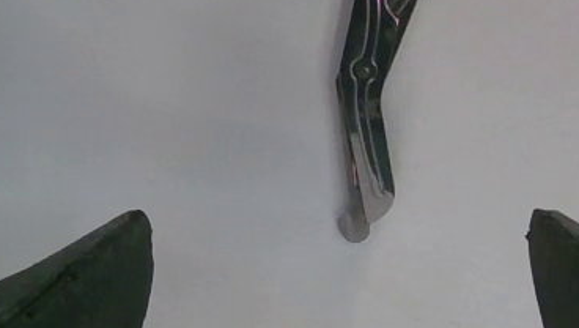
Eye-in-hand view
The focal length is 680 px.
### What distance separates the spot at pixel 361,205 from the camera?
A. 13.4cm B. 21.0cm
B.

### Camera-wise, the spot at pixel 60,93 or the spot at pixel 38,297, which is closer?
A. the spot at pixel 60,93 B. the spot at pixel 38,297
B.

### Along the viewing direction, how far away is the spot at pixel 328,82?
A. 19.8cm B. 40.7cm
A.

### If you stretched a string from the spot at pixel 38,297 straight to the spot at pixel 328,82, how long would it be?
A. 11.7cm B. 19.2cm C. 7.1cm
A.

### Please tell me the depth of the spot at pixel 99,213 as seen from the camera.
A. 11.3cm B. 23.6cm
B.

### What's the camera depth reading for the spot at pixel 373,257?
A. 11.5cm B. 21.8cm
B.

